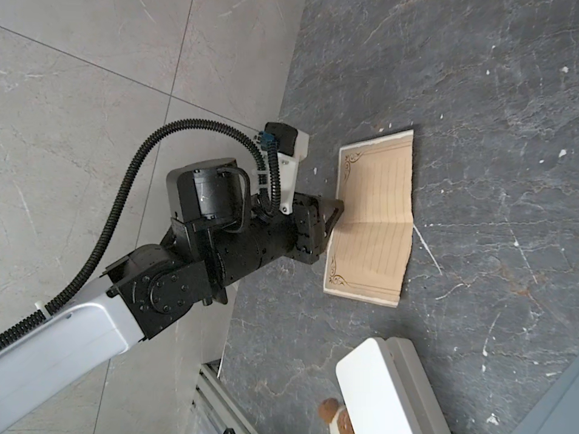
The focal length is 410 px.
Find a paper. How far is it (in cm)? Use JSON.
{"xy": [369, 252], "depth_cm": 49.3}
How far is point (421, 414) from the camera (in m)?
0.367
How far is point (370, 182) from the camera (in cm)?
51.0
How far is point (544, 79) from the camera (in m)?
0.360
